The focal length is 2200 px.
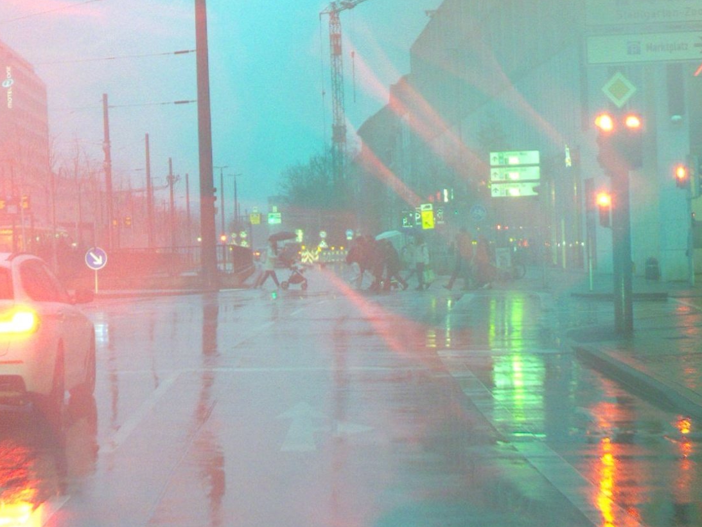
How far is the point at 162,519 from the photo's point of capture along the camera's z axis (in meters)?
18.5

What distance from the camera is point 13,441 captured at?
1838 centimetres

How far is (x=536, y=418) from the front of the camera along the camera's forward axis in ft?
260

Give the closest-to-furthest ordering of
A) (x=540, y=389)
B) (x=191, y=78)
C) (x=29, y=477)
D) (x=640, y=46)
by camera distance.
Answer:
1. (x=29, y=477)
2. (x=640, y=46)
3. (x=191, y=78)
4. (x=540, y=389)

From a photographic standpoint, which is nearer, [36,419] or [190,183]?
[36,419]

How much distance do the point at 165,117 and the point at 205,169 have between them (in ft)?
6.10

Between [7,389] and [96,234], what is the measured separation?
43954 millimetres

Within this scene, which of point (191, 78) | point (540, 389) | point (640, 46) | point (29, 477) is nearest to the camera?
point (29, 477)

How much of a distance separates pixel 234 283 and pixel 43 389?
44.0 m

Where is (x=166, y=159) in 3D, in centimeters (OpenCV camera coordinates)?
(-521, -293, 6219)

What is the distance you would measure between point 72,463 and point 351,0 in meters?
15.9

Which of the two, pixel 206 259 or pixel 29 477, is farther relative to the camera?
pixel 206 259

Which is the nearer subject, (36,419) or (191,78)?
(36,419)

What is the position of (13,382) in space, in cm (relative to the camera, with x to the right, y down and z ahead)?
(-281, 99, 1833)

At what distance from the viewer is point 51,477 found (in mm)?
18370

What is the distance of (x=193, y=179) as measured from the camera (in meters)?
62.2

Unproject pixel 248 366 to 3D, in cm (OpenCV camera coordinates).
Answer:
(-292, 290, 6236)

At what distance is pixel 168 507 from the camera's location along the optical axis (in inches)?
728

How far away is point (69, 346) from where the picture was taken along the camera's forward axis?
60.9 feet

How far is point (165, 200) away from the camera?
62271 mm

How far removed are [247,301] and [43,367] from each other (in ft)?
145

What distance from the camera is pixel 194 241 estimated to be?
204ft

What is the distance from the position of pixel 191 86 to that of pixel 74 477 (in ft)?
143
